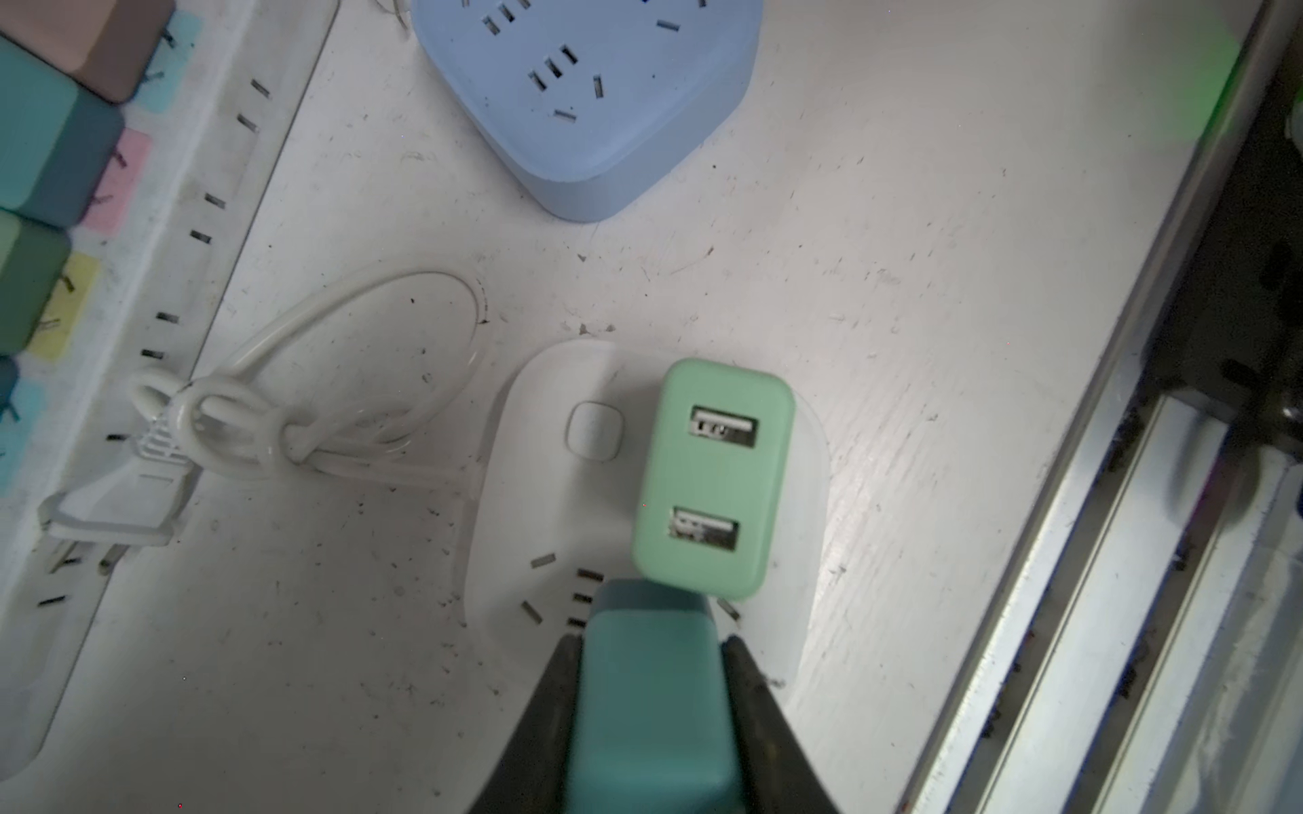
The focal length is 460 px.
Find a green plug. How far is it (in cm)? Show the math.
Pixel: (721, 436)
Edge pixels: (647, 466), (781, 492)
Span in pixels = √((781 − 647)² + (492 − 466)²) = 136 px
Real span ≈ 2.5 cm
Depth = focal length × real span ÷ span in pixels = 460 × 2.5 ÷ 136 = 8.5 cm
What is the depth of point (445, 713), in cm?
15.8
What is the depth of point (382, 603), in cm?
16.3
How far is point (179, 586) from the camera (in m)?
0.169
